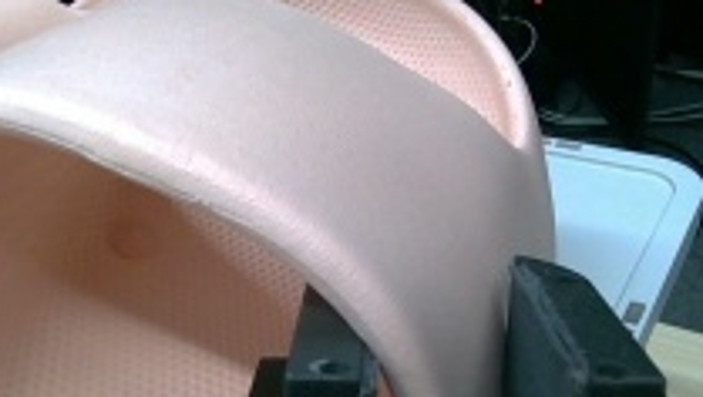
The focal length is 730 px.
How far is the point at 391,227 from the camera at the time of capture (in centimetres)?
9.0

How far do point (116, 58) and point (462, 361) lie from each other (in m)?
0.058

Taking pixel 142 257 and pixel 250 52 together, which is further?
pixel 142 257

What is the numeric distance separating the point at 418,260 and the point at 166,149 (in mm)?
33

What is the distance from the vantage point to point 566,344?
0.263 feet

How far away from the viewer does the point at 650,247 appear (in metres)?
0.225

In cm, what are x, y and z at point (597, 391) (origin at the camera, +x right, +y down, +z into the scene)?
(2.5, 1.9, 7.1)

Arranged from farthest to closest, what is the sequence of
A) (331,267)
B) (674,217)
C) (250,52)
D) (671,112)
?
(671,112) > (674,217) > (250,52) > (331,267)

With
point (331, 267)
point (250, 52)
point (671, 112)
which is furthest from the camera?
point (671, 112)

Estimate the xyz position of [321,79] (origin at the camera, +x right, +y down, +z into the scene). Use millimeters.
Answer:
(-4, -17, 107)

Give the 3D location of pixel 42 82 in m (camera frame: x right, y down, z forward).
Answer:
(-0.036, -0.013, 0.087)

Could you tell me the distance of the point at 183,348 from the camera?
18.1cm

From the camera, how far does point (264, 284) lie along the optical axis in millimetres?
187

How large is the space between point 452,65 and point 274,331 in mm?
86

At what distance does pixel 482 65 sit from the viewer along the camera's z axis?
0.197 meters

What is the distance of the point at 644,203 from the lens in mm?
247

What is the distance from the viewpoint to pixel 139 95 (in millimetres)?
88

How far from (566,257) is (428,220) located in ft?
0.473

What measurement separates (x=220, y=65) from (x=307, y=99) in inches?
0.48

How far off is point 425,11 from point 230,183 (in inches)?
5.49

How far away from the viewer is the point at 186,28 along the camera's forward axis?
0.353 ft

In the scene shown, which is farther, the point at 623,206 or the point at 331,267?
the point at 623,206

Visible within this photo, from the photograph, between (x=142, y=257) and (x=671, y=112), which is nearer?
(x=142, y=257)
